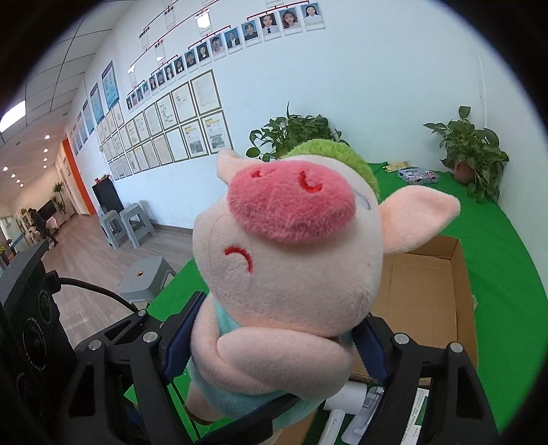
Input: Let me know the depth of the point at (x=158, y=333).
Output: I'd say 7.1 cm.
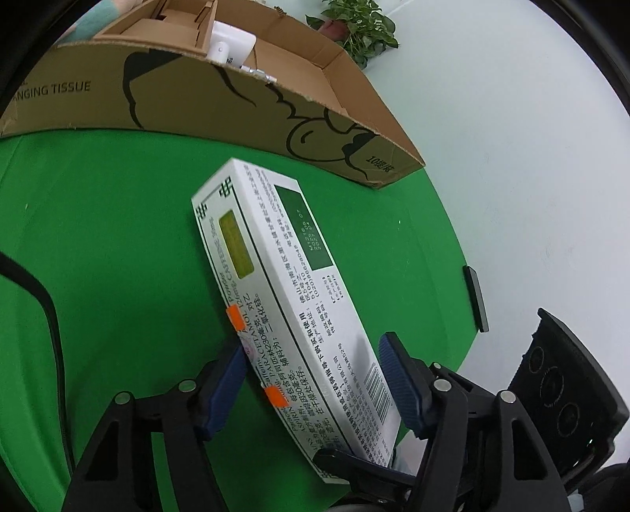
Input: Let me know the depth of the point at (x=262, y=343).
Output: I'd say 10.1 cm.
